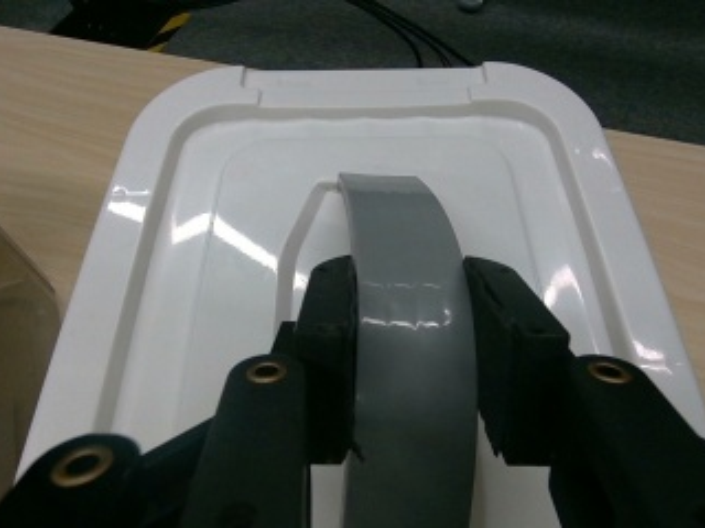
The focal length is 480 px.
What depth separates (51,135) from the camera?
343 millimetres

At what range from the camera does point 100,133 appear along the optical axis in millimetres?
341

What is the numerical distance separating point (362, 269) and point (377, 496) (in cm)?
4.2

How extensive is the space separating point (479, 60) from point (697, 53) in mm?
624

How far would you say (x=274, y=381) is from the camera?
0.225 ft

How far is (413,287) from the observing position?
0.094 meters

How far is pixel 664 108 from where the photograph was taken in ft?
4.004

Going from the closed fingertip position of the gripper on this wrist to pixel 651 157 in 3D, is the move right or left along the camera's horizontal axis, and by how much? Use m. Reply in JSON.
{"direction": "right", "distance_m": 0.183}

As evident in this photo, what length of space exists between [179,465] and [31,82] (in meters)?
0.418

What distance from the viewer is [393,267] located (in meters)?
0.098

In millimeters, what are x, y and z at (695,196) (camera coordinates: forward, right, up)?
(288, 212, 42)

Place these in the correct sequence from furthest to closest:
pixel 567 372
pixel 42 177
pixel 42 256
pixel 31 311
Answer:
pixel 42 177 > pixel 42 256 > pixel 31 311 > pixel 567 372

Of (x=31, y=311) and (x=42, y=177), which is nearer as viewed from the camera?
(x=31, y=311)

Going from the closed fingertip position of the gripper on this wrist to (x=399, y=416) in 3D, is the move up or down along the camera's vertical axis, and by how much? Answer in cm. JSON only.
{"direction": "down", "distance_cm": 2.0}

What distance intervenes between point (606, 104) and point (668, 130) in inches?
6.46

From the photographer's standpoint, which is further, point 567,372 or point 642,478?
point 567,372

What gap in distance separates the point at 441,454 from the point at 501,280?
0.111 feet

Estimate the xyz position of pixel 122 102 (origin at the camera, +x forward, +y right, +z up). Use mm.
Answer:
(357, -170, 120)

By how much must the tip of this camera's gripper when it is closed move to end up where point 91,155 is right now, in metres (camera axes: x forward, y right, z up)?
(0.219, -0.190, 0.081)

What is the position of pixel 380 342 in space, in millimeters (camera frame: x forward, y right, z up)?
(87, 5, -14)

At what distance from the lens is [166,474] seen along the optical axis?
6.4 centimetres

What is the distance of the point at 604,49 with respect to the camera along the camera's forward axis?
1.352 meters

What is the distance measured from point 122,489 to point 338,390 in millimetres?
32

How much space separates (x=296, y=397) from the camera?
65 millimetres

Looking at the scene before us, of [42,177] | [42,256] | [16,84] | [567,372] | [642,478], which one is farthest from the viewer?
[16,84]

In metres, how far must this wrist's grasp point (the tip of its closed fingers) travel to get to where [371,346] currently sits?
0.028

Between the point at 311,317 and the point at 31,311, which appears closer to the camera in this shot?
the point at 311,317
